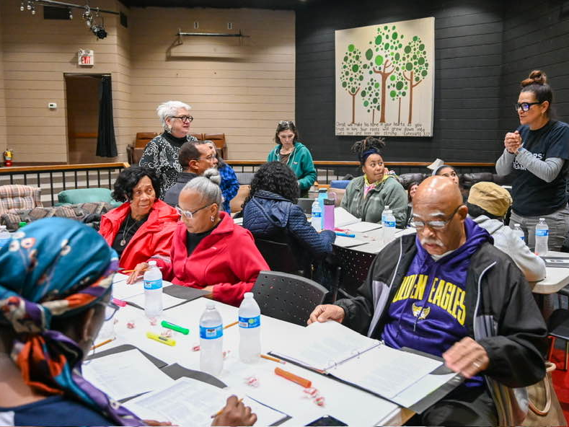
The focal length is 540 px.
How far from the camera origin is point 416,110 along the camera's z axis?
10680 mm

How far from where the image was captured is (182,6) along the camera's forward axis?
1236 centimetres

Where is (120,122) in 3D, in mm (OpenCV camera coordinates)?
(-3614, -2007, 11976)

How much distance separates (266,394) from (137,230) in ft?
6.99

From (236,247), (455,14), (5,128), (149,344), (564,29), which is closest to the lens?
(149,344)

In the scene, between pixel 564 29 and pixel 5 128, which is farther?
pixel 5 128

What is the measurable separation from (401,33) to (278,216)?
27.3 ft

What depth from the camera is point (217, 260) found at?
2.83 metres

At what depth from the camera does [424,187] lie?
2.08 m

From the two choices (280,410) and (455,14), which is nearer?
(280,410)

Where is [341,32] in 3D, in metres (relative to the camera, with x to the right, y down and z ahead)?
(1.20, -3.82, 11.34)

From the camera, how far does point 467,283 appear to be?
1.94 metres

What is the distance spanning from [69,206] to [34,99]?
7.28m

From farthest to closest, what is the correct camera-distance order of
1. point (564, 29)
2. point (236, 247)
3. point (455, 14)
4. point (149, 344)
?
point (455, 14), point (564, 29), point (236, 247), point (149, 344)

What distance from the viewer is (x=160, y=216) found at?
345 cm

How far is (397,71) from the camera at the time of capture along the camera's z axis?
35.2ft

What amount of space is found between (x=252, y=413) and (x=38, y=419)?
22.3 inches

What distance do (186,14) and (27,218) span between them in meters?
8.44

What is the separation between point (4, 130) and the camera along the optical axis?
11992 mm

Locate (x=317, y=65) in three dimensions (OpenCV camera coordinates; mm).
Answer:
(739, -3293, 11985)

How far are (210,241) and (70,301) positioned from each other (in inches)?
71.6

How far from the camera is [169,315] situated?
7.57 ft

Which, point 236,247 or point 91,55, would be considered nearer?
point 236,247
